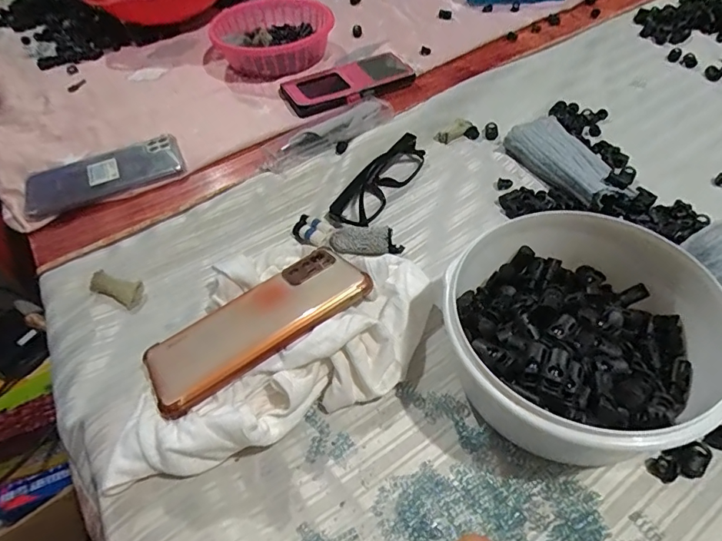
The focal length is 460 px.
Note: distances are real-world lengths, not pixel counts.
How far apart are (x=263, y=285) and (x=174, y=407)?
0.114 meters

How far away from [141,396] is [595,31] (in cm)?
74.2

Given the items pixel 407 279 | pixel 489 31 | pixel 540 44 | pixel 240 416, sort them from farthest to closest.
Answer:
pixel 489 31 → pixel 540 44 → pixel 407 279 → pixel 240 416

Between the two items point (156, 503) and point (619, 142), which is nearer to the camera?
point (156, 503)

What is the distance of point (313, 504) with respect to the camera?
0.928ft

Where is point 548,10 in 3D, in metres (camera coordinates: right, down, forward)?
(0.302, -0.419, 0.739)

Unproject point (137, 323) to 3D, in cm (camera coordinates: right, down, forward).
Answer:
(-18.8, 4.4, 38.6)

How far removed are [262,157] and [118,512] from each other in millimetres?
380

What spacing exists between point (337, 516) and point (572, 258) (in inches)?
9.37

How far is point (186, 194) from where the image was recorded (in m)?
0.505

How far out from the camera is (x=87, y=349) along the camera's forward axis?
1.214 ft

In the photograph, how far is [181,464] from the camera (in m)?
0.275

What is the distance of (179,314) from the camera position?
15.13 inches

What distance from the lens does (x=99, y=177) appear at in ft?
1.693

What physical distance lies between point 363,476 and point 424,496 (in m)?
0.039

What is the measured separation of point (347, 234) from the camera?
41.8cm

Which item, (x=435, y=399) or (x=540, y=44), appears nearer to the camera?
(x=435, y=399)

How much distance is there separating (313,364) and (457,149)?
312mm

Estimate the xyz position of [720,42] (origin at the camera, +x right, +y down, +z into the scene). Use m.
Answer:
(0.473, -0.300, 0.603)

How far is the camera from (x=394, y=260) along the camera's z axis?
0.386m

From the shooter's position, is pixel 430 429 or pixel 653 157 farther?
pixel 653 157

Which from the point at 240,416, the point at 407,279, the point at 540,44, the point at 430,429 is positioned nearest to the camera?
the point at 240,416

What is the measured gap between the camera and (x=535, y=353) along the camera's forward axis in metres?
0.259
